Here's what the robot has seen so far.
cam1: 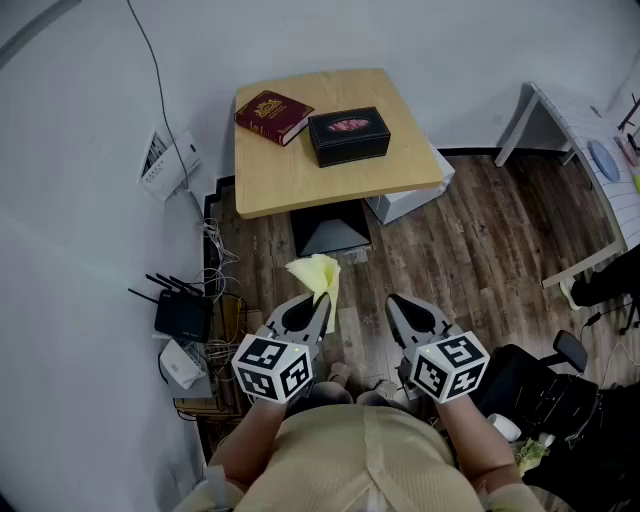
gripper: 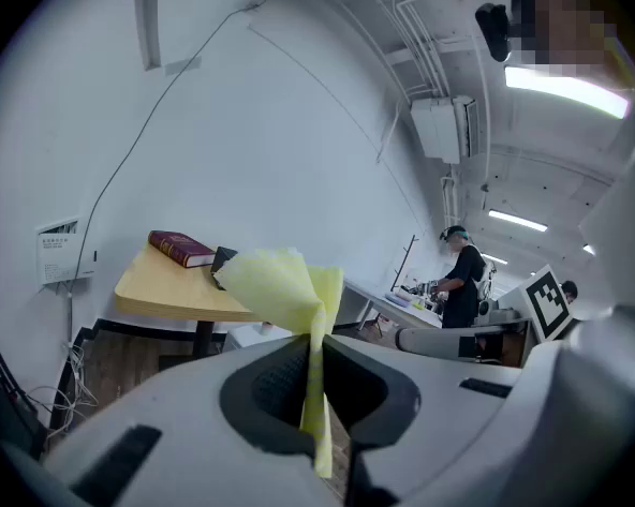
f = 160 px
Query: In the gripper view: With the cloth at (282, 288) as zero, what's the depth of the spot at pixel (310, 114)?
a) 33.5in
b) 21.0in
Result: a)
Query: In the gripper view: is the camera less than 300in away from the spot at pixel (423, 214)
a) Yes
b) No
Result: a)
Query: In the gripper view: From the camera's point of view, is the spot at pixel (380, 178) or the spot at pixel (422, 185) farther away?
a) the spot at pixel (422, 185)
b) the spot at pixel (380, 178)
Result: a)
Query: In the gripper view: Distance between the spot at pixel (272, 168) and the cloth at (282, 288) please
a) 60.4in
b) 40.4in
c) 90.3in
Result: b)
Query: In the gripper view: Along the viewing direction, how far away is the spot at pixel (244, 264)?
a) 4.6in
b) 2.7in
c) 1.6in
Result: a)
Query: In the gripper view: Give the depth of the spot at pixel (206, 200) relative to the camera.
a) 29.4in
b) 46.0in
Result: a)
